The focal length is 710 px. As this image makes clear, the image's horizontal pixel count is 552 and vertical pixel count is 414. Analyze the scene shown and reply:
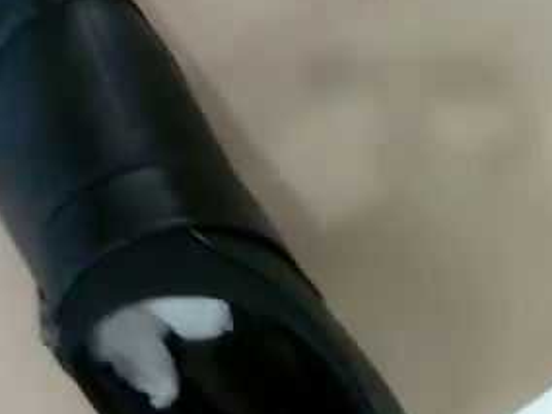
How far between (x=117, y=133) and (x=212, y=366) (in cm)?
7.7

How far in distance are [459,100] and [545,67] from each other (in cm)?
3.8

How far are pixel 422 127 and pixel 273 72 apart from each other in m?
0.061

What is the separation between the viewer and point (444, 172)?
0.266 m

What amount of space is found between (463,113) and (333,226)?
67 mm

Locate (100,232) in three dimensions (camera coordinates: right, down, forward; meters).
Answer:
(-0.047, 0.006, 0.184)

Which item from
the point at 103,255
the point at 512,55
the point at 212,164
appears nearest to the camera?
the point at 103,255

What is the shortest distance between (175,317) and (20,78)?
9.5 cm

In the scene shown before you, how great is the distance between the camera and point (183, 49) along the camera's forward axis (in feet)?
0.877

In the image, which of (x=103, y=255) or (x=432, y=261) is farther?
(x=432, y=261)

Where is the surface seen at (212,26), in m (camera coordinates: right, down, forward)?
(-0.026, -0.069, 0.266)

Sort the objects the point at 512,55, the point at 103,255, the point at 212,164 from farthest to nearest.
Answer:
the point at 512,55 → the point at 212,164 → the point at 103,255

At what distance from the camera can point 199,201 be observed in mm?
191

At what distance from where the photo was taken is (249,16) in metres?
0.265

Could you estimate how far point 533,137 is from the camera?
0.862 ft

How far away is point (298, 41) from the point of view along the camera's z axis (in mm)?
265

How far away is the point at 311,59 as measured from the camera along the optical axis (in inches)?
10.44

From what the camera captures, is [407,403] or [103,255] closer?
[103,255]

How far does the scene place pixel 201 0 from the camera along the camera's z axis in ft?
0.871

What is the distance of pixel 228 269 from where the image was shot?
0.587 ft

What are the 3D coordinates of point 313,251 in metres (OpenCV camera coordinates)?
(0.014, 0.017, 0.271)
